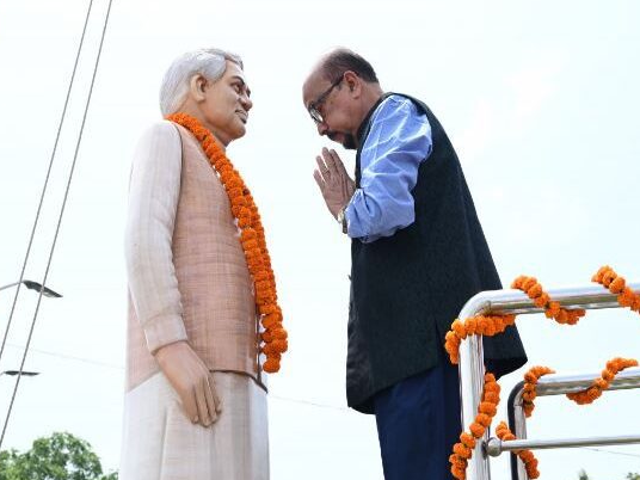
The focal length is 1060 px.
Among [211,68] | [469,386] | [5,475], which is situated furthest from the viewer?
[5,475]

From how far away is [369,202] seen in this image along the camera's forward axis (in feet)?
10.2

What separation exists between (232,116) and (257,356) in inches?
34.9

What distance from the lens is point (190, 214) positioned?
11.1 ft

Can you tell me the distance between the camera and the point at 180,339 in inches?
122

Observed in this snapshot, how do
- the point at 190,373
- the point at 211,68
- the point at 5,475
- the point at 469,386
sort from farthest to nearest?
1. the point at 5,475
2. the point at 211,68
3. the point at 190,373
4. the point at 469,386

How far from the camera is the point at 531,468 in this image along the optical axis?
9.39 feet

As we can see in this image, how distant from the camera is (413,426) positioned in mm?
2950

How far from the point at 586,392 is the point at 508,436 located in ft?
1.25

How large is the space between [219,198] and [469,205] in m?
0.81

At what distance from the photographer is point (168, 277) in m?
3.17

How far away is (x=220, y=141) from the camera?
371cm

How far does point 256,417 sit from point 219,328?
0.99ft

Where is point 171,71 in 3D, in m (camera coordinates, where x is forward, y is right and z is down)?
(3.78, -0.53, -0.60)

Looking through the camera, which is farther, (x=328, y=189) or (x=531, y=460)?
(x=328, y=189)

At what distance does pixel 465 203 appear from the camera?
130 inches

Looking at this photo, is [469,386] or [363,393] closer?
[469,386]

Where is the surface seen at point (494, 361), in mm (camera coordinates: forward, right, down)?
(3166, 520, 360)

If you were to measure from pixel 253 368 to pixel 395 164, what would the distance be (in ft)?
2.51

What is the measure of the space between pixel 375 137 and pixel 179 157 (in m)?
0.64

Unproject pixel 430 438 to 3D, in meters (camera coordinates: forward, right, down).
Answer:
(2.93, 0.30, 0.55)

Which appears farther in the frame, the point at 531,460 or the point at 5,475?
the point at 5,475

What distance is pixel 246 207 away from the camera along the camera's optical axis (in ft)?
11.4
